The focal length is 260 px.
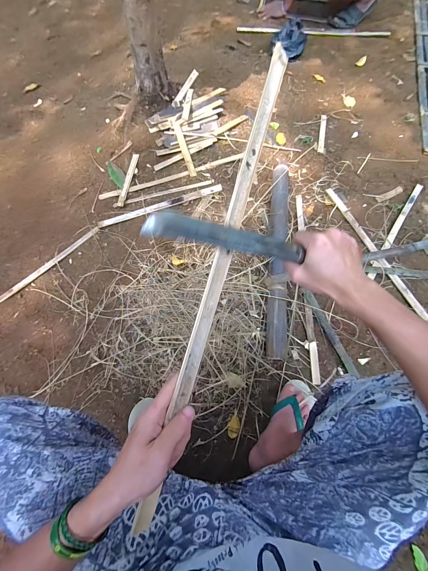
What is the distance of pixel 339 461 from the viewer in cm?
38.0

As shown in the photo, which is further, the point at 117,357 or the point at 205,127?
the point at 205,127

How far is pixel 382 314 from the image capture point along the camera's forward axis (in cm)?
32.0

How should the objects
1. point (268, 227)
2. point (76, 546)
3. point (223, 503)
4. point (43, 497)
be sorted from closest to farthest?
point (76, 546)
point (43, 497)
point (223, 503)
point (268, 227)

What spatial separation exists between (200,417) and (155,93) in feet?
3.926

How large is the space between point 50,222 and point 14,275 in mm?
240

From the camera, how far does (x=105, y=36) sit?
152.9 centimetres

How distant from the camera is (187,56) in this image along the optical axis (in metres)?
1.365

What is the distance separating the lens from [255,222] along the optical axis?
3.219 ft

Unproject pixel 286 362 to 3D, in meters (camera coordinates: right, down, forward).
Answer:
(0.227, 0.239, 0.799)

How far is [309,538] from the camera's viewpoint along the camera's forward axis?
0.378 metres

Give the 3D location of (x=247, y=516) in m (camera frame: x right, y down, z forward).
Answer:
(0.056, 0.388, 0.429)

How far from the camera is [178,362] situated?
776mm

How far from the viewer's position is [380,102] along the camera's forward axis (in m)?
1.306

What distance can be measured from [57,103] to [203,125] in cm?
80.3

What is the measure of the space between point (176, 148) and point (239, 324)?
0.750 meters

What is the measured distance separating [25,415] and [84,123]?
1.281 meters

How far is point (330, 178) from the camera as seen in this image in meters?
1.079

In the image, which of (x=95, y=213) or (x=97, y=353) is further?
(x=95, y=213)

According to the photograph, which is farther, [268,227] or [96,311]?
[268,227]

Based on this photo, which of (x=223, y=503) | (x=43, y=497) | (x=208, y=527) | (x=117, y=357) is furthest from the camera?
(x=117, y=357)

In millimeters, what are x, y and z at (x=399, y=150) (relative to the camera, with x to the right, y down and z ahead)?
(834, -608, 1150)

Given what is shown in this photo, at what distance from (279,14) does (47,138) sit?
1689mm
